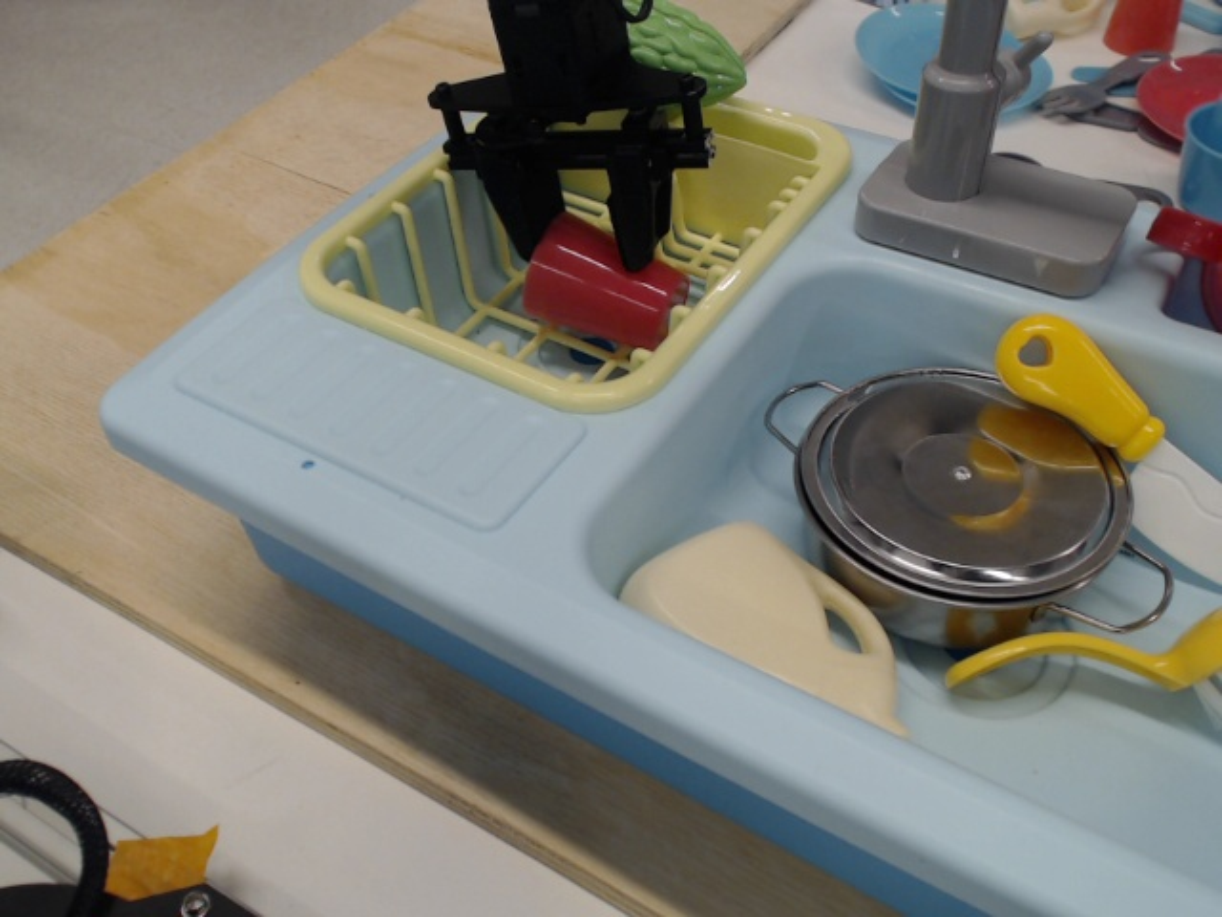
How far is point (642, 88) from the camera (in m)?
0.39
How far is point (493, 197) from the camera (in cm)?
42.2
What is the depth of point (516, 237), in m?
0.43
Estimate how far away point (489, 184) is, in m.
0.42
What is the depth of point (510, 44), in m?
0.38
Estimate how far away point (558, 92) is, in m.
0.39
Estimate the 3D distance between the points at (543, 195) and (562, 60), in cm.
7.0
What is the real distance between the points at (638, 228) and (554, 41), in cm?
7.0
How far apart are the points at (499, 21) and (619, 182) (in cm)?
6.5
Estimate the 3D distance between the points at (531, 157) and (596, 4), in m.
0.06
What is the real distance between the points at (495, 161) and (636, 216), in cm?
5.4
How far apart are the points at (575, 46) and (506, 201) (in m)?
0.07
